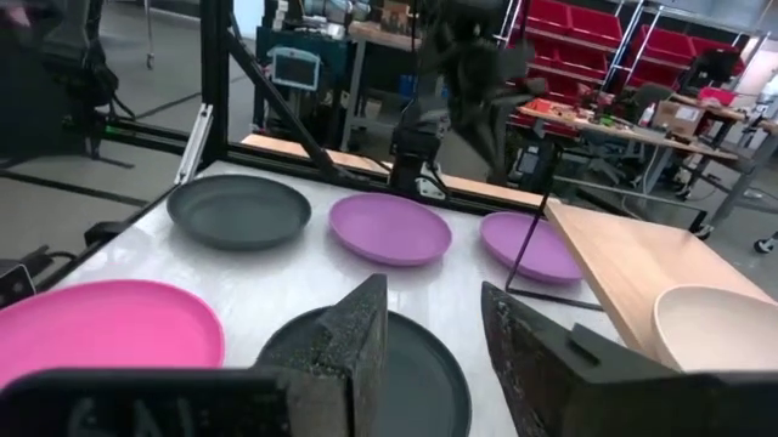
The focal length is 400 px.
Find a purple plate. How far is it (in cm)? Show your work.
Pixel: (384, 226)
Endpoints: (330, 215), (449, 244)
Size in the image = √((449 − 330)² + (244 − 215)²) = 122 px
True size ≈ 18.8 cm
Depth = focal length × true size / size in the image = 400 × 18.8 / 122 = 61.6 cm
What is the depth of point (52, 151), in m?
2.19
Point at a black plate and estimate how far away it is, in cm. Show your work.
Pixel: (241, 213)
Endpoints: (168, 212), (310, 212)
Size in the image = 310 − 168 = 142 px
True size ≈ 18.9 cm
Depth = focal length × true size / size in the image = 400 × 18.9 / 142 = 53.2 cm
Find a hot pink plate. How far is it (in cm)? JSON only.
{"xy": [112, 323], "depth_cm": 36.3}
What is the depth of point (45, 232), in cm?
166.5
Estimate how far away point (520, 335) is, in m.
0.08
